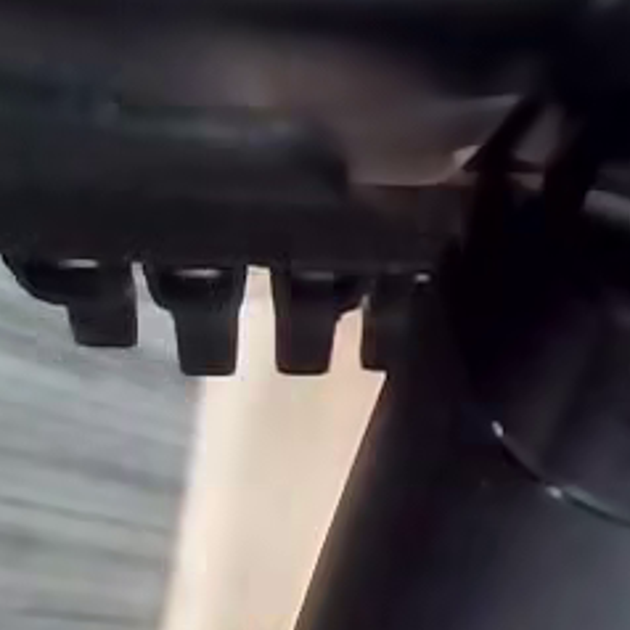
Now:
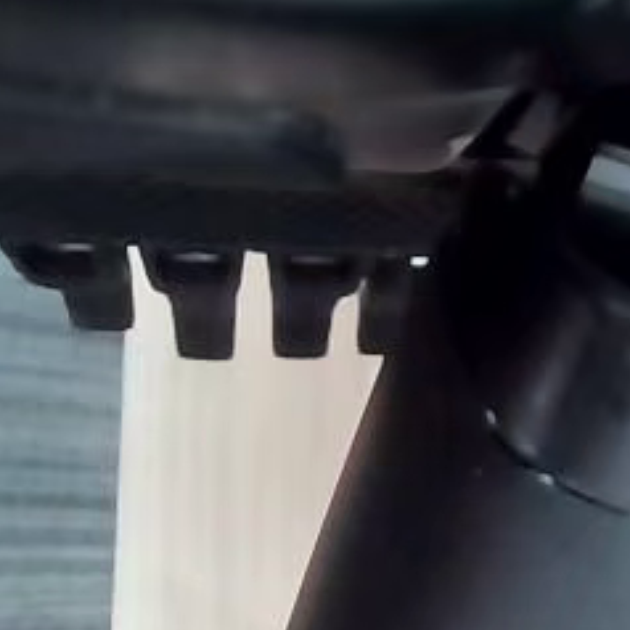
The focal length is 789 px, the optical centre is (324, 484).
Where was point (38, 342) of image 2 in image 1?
[103, 489]
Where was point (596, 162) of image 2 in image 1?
on the gripper
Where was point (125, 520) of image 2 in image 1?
out of view
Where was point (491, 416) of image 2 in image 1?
on the gripper
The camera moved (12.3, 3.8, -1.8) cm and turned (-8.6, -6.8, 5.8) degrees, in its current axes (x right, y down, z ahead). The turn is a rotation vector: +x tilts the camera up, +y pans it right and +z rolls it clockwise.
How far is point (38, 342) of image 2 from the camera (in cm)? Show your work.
Match in image 1: (103, 489)
Lens distortion: small
Corrected for the turn = (103, 489) rotated by (8.6, 6.8, -5.8) degrees = (195, 389)
Shift in x = 195 − 38 = 157 px
Pixels from centre = 195 − 324 = -129 px
Depth = (focal length × move right − pixels from centre × move ahead) / shift = (789 × 12.3 − (-129) × (-1.8)) / 157 = (9704.7 − 232.2) / 157 = 9472.5 / 157 = 60.3 cm
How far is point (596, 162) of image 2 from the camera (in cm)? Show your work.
Match in image 1: it moves with the camera, so can't triangulate
Depth by eye ≈ 4.8 cm
